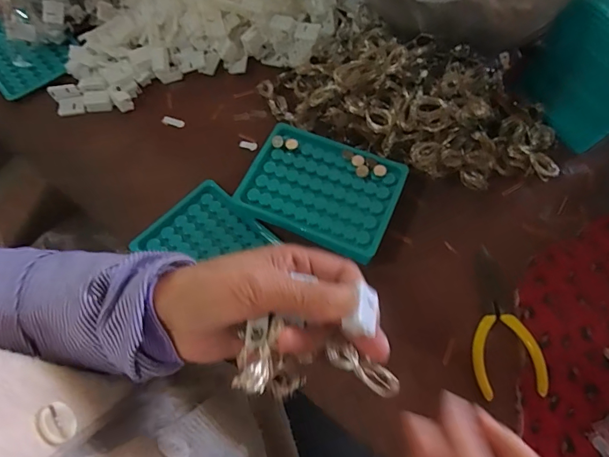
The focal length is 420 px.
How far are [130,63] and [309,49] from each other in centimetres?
18.9

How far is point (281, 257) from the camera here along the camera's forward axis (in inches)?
10.93

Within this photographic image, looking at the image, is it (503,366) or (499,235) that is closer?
(503,366)

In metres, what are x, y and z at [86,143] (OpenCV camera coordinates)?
(-0.229, -0.090, 0.456)

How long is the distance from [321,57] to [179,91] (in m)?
0.16

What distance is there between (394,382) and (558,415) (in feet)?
0.47

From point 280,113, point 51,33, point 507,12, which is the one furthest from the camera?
point 51,33

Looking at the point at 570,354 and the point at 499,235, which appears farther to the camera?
the point at 499,235

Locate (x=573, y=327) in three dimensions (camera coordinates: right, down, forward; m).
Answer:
(0.214, 0.079, 0.321)

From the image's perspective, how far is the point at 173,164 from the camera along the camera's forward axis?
0.43 m

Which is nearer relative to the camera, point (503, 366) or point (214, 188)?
point (503, 366)

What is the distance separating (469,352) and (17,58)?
0.58 m

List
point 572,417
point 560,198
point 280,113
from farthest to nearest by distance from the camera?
point 280,113, point 560,198, point 572,417

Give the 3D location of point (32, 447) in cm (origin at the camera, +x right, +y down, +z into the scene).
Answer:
(-13.7, 11.1, 22.0)

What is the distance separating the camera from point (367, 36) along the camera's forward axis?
42.8cm

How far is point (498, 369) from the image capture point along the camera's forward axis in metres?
0.32

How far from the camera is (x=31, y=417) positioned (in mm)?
230

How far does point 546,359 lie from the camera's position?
12.32 inches

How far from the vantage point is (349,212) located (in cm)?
36.0

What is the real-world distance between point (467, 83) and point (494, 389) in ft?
0.80

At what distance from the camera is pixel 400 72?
376 mm

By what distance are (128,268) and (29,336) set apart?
0.08 meters

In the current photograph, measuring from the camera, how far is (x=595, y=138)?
38.0 centimetres
